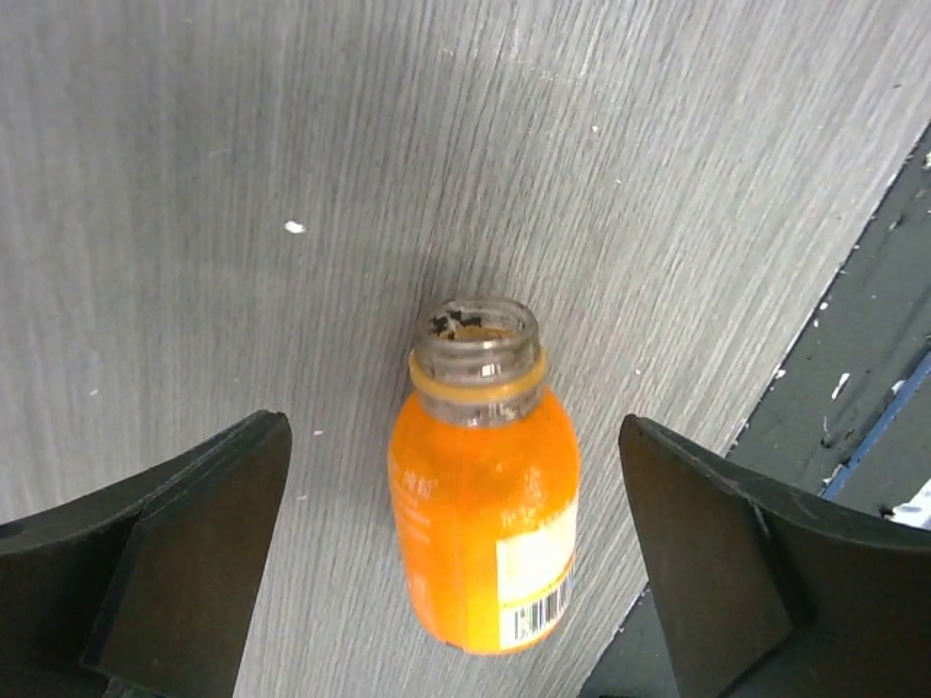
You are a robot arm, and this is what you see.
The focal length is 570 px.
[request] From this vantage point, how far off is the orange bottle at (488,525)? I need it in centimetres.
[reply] 15.4 cm.
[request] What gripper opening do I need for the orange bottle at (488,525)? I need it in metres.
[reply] 0.056 m.
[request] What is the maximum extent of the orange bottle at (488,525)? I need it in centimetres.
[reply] 11.1 cm.
